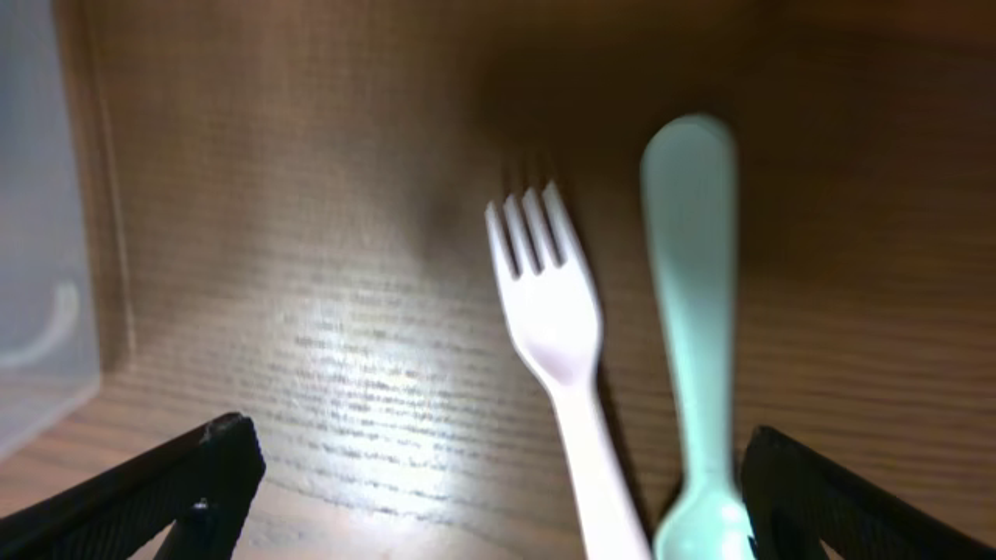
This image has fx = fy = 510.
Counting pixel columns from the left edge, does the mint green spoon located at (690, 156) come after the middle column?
yes
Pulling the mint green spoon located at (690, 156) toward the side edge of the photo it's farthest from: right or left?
left
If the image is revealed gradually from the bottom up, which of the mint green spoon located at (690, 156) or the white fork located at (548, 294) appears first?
the white fork
